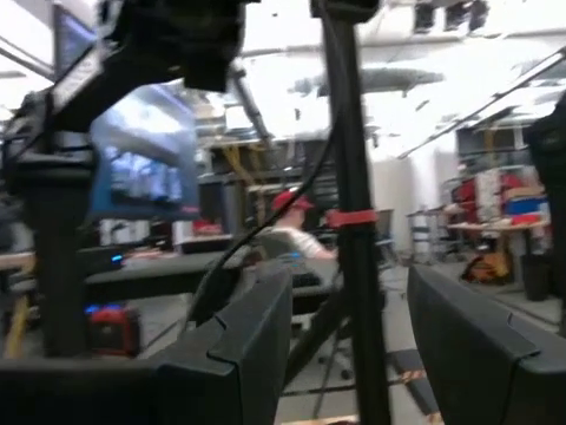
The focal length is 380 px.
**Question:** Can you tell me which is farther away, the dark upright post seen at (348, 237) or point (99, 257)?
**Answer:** point (99, 257)

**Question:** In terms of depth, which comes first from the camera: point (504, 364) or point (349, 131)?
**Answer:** point (504, 364)

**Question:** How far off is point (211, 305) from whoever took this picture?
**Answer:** 0.857 metres

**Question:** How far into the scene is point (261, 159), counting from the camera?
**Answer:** 5.340 metres

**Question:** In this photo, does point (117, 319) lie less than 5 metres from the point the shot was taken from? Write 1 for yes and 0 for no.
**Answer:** 1

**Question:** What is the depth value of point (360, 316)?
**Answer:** 0.420 metres

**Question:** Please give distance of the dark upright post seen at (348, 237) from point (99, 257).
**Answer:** 0.639 metres

